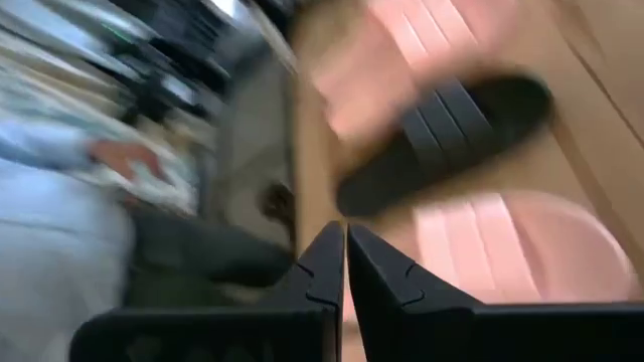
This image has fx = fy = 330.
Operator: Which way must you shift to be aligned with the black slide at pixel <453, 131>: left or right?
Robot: right
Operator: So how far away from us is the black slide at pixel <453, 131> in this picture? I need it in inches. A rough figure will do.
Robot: 14 in
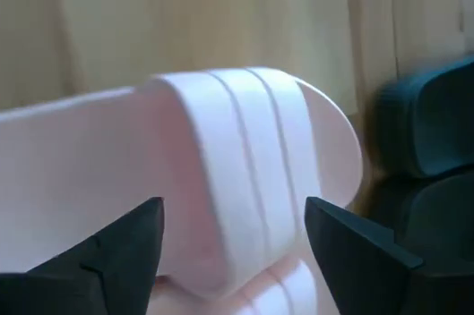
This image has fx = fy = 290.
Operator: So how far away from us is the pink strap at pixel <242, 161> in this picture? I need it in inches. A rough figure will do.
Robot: 5 in
